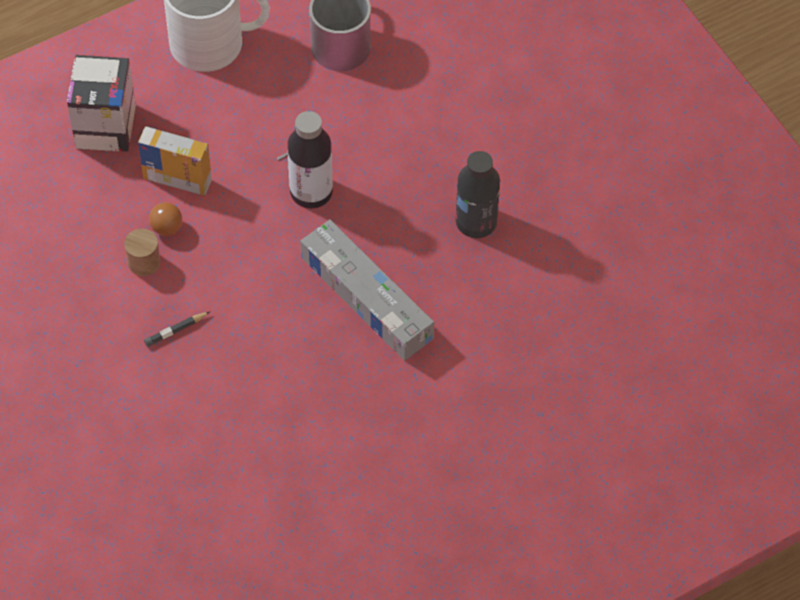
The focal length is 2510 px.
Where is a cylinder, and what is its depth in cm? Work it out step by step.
Pixel: (142, 252)
Endpoints: (139, 229), (145, 275)
Size in pixels = √((145 − 139)² + (275 − 229)²) = 46 px
Actual size ≈ 5.6 cm
Distance = focal length × actual size ÷ size in pixels = 2510 × 5.6 ÷ 46 = 305.6 cm
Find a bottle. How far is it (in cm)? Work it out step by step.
Pixel: (310, 162)
Endpoints: (288, 161), (331, 158)
Size in pixels = √((331 − 288)² + (161 − 158)²) = 43 px
Actual size ≈ 5.0 cm
Distance = focal length × actual size ÷ size in pixels = 2510 × 5.0 ÷ 43 = 291.9 cm
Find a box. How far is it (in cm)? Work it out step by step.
Pixel: (367, 290)
Endpoints: (311, 233), (423, 345)
Size in pixels = √((423 − 311)² + (345 − 233)²) = 158 px
Actual size ≈ 19.1 cm
Distance = focal length × actual size ÷ size in pixels = 2510 × 19.1 ÷ 158 = 303.4 cm
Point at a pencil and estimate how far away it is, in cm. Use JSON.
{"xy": [173, 329], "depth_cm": 290.8}
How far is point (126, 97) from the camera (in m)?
3.002
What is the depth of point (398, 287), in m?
2.905
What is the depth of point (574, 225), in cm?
299.7
